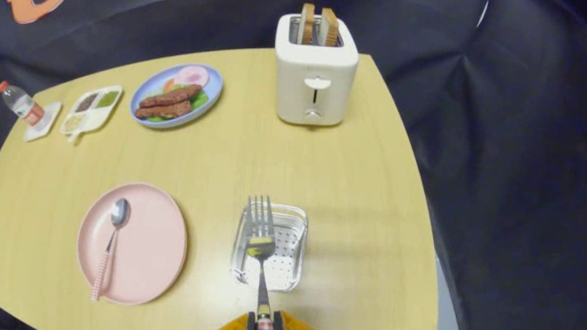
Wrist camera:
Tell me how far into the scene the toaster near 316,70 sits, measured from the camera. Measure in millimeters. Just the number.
360
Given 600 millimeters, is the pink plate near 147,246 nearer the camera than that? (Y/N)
Y
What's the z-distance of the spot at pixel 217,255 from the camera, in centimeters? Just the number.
33.4
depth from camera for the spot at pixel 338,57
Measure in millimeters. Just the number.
352
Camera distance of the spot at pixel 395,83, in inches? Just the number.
33.3
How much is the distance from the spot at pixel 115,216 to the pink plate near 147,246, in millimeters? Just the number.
88
